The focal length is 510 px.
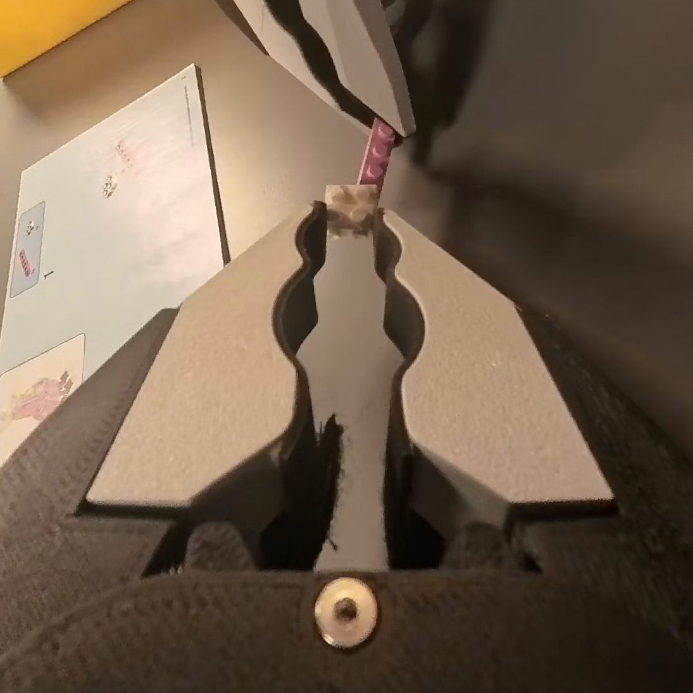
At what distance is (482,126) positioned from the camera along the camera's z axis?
17.1cm

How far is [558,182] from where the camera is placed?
15.4 cm

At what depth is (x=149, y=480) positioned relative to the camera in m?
0.070

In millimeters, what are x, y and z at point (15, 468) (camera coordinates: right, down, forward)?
(-44, 15, 72)

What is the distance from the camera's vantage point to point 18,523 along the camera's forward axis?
0.217 feet

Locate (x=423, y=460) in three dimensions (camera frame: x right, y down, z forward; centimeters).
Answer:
(1.1, 1.5, 7.3)

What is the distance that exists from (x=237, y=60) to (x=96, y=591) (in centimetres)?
25.1

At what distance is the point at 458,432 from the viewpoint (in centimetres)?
7.5

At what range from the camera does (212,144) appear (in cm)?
22.9

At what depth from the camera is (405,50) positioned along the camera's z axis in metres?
0.196

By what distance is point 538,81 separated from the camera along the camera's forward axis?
0.166 meters

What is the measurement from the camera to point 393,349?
16.3cm

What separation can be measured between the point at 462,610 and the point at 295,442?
1.20 inches

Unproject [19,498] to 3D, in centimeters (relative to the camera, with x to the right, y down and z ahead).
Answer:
(-4.1, 1.8, 6.9)
